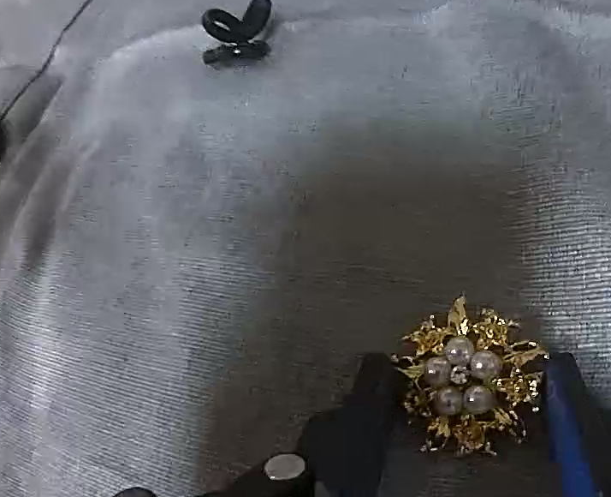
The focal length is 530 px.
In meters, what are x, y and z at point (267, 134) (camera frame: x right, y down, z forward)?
(-0.015, -0.040, 0.186)

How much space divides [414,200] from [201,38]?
0.498ft

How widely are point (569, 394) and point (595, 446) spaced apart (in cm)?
1.7

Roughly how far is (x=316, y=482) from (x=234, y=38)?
7.16 inches

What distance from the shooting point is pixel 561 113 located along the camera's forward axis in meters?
0.144

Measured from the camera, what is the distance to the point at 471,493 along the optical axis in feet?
0.353

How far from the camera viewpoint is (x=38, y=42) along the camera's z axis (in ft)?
1.086

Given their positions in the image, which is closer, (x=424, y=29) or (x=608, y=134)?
(x=608, y=134)

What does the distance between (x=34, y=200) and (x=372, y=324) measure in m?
0.184

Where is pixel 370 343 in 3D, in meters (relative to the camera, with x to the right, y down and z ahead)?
(0.016, 0.024, 0.134)

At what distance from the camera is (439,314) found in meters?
0.130

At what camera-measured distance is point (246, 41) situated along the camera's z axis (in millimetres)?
209

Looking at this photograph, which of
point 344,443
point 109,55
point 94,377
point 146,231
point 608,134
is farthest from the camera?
point 109,55

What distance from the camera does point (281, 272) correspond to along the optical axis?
155mm

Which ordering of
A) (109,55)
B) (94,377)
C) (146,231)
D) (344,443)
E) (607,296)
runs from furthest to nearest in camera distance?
(109,55), (146,231), (94,377), (607,296), (344,443)

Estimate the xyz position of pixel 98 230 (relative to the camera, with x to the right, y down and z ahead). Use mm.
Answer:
(-83, -6, 198)

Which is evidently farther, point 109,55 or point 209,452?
point 109,55

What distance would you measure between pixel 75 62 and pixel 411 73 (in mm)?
226

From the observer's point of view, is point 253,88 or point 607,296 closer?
point 607,296

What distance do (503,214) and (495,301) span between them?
0.085 feet

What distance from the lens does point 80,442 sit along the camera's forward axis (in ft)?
0.508

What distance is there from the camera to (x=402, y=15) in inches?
7.58

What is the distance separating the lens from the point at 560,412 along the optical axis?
0.296 ft
